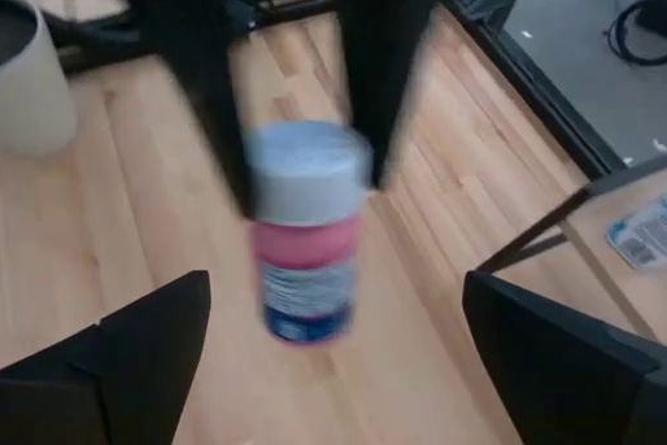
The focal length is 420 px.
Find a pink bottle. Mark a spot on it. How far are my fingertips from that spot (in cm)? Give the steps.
Where the fingertips would meet: pixel (342, 287), depth ≈ 10.9 cm
Pink bottle: pixel (309, 155), depth ≈ 12.1 cm
Ahead = object depth − fingertip depth = 12.1 − 10.9 = 1.2 cm
Right of the fingertips ≈ -0.8 cm
Down from the fingertips ≈ -3.6 cm
Straight-line distance = √(ahead² + right² + down²) = √(1.2² + (-0.8)² + (-3.6)²) = 3.9 cm
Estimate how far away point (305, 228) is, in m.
0.124
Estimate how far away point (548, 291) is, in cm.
44.9
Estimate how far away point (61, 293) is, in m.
0.421
